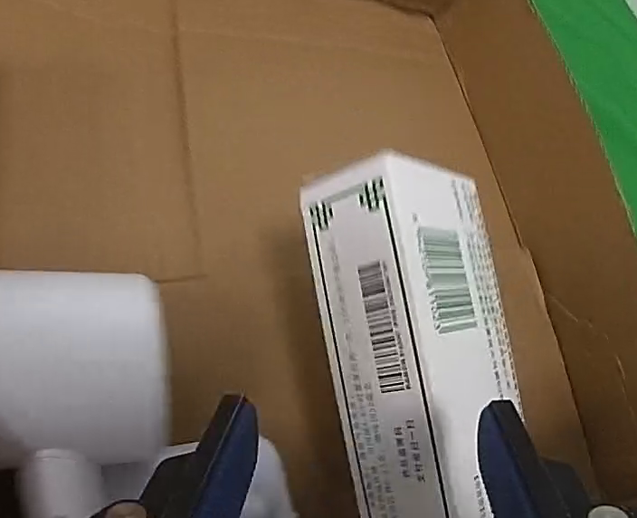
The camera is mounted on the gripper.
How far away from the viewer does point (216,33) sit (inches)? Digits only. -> 9.7
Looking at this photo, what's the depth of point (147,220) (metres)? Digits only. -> 0.197
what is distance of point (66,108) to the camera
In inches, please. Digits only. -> 7.8
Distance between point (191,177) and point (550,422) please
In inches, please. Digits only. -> 7.5
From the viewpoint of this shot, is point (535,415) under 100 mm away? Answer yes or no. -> no
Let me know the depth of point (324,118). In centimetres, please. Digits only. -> 25.3
